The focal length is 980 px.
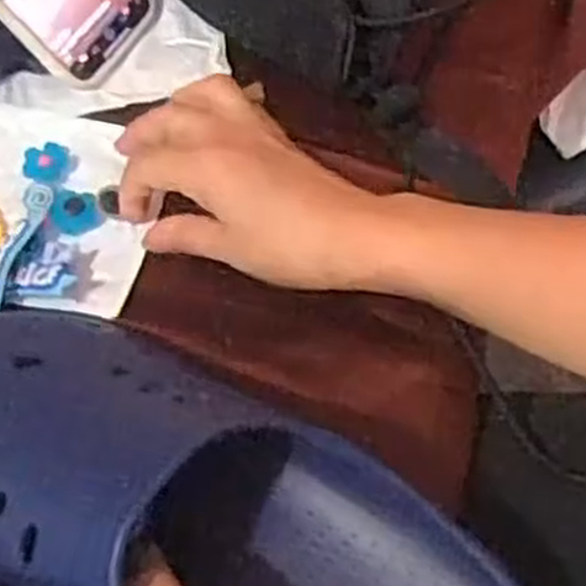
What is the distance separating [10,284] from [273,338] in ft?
0.434

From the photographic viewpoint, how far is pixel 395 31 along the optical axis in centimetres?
51.3

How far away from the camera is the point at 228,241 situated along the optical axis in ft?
1.513

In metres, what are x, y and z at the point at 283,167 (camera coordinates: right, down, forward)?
(-0.004, -0.059, 0.452)

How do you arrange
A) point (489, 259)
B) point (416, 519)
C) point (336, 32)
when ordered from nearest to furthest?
point (416, 519) → point (489, 259) → point (336, 32)

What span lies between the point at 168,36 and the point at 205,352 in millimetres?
211

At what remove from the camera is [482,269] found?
17.14 inches

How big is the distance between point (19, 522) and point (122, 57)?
11.40 inches

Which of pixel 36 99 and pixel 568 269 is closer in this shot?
pixel 568 269

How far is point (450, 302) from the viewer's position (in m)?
0.447

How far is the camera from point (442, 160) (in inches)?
20.41

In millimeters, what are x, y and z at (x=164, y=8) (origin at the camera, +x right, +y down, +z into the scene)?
(-77, -172, 585)

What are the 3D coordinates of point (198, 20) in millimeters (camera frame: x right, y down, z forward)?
(-56, -163, 578)

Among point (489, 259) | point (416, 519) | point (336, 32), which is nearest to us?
point (416, 519)

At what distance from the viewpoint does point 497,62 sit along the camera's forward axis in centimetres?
56.2

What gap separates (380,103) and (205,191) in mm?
121

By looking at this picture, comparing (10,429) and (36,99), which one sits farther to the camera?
(36,99)

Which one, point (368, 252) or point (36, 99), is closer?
point (368, 252)

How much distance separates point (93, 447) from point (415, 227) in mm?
168

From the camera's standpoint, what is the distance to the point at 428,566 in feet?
1.293

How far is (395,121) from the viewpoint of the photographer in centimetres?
52.5

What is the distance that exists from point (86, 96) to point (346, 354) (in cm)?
21.6

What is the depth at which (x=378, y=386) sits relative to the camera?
18.45 inches
